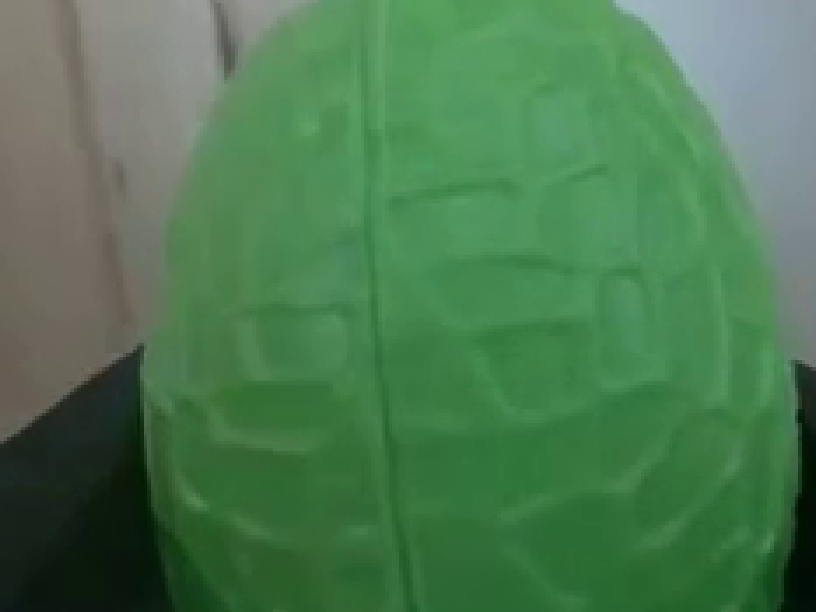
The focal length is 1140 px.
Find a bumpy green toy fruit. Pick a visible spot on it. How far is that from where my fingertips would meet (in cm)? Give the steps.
Where the fingertips would meet: at (443, 374), depth ≈ 10.9 cm
Bumpy green toy fruit: at (474, 386), depth ≈ 6.7 cm
Ahead = object depth − fingertip depth = 6.7 − 10.9 = -4.2 cm
Right of the fingertips ≈ -0.2 cm
Down from the fingertips ≈ -0.6 cm
Distance = √(ahead² + right² + down²) = √((-4.2)² + (-0.2)² + (-0.6)²) = 4.2 cm
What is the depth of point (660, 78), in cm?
8.0
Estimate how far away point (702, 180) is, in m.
0.08
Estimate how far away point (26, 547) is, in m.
0.07
